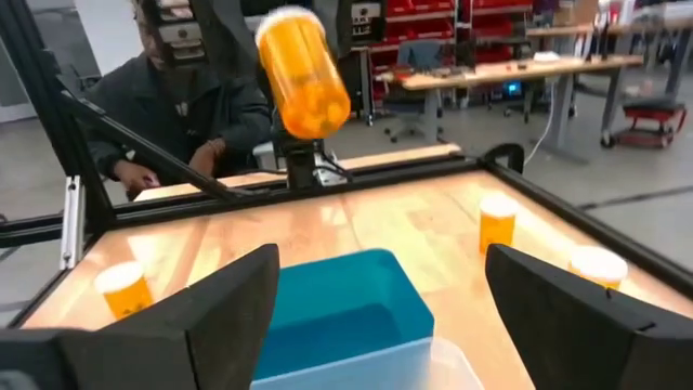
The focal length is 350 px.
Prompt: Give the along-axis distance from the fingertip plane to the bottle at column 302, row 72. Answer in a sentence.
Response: Along the gripper's pointing direction, the bottle at column 302, row 72 lies ahead of the fingertips by 9.6 centimeters.

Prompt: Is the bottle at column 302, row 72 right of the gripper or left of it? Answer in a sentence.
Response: To bring the tool in line with the bottle at column 302, row 72, nudge it left.

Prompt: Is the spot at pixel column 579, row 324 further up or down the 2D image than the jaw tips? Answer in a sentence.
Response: The spot at pixel column 579, row 324 is further down in the 2D image.

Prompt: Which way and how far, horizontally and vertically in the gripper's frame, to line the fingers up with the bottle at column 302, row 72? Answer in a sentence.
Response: The alignment correction needed for the bottle at column 302, row 72 in gripper coordinates is 3.4 centimeters to the left and 5.2 centimeters up.

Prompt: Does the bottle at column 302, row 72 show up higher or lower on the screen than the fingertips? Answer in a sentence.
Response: In the 2D image, the bottle at column 302, row 72 appears higher than the fingertips.

